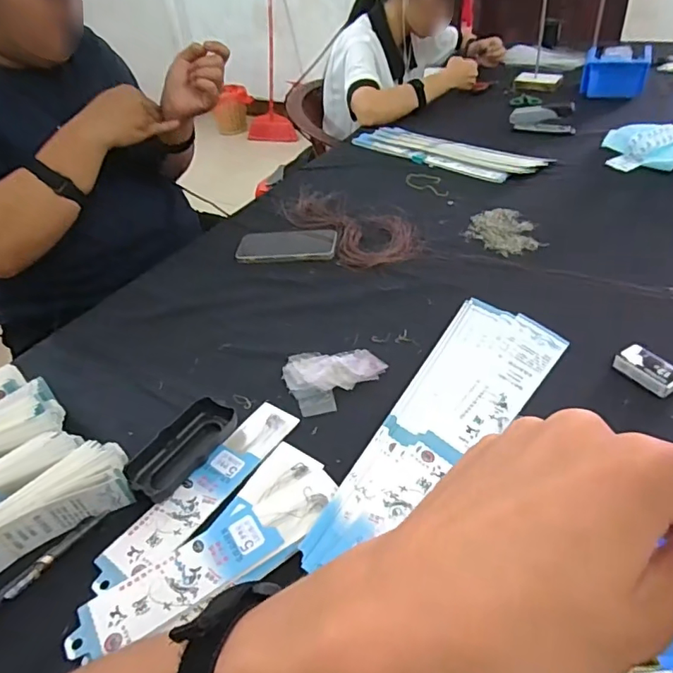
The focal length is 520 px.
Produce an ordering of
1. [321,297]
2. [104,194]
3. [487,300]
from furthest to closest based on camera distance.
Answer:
[104,194]
[321,297]
[487,300]

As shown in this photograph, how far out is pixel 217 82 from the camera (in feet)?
2.729

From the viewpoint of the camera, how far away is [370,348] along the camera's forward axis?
23.93 inches

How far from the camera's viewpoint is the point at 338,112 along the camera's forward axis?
4.913ft

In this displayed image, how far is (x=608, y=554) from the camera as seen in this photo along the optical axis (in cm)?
14.7

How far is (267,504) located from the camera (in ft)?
1.453

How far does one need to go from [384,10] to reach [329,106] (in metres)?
0.285

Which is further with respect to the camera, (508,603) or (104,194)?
(104,194)

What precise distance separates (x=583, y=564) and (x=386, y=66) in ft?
4.973

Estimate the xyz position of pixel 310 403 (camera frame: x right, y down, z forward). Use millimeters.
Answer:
(-27, 71, 543)

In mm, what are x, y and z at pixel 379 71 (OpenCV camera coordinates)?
(113, -703, 1374)

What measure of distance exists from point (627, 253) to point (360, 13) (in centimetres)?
115.6

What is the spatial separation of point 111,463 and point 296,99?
138.8cm

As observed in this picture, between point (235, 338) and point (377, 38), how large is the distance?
3.709 feet

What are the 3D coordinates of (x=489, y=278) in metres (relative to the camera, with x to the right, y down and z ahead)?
(0.194, -0.074, 0.658)

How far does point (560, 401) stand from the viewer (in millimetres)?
514

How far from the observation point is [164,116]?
0.885 m

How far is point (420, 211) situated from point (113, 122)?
19.61 inches

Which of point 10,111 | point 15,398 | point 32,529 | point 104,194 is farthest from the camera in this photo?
point 104,194

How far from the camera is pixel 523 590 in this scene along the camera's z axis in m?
0.148

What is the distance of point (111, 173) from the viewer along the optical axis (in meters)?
0.958

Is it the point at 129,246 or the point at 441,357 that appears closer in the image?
the point at 441,357

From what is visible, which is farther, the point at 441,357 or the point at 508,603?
the point at 441,357
